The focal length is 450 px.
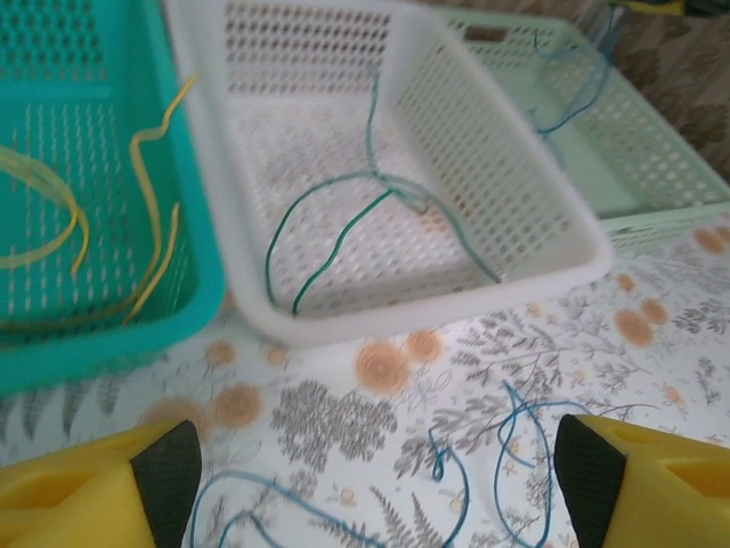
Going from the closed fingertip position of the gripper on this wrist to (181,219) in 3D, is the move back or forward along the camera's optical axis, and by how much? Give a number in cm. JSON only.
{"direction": "forward", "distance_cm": 15.1}

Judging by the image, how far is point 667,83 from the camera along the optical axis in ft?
2.298

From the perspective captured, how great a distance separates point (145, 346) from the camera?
0.193m

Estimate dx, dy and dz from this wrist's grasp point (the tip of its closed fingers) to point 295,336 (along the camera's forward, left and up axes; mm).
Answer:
(121, 37, 5)

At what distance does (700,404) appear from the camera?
39.0 centimetres

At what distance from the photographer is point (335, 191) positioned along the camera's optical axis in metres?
0.415

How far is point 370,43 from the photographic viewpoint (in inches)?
18.09

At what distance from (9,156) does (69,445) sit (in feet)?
0.731

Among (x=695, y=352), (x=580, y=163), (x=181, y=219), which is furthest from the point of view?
(x=580, y=163)

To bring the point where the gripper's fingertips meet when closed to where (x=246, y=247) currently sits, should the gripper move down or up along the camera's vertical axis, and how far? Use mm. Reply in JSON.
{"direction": "up", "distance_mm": 49}

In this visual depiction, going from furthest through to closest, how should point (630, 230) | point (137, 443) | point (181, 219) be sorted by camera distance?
point (630, 230) > point (181, 219) > point (137, 443)

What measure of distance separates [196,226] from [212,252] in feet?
0.062

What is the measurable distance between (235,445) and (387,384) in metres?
0.112

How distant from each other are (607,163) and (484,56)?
8.36 inches

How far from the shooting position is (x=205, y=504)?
255 mm

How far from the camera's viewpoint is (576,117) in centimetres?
59.0

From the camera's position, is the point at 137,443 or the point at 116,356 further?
the point at 116,356

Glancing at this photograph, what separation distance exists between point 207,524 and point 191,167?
204 mm

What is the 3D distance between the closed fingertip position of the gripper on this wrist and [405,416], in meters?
0.233

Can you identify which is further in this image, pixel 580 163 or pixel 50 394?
pixel 580 163

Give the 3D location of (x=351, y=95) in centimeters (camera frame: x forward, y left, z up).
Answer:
(49.2, 1.9, 19.9)

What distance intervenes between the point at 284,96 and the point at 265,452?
1.155 feet

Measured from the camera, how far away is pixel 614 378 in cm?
38.2

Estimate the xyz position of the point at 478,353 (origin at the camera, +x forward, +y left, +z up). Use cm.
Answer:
(36.1, -8.9, -6.4)

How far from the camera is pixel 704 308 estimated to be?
1.523ft

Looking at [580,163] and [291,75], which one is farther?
[580,163]

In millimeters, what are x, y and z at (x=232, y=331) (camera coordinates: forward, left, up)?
(318, 98, -41)
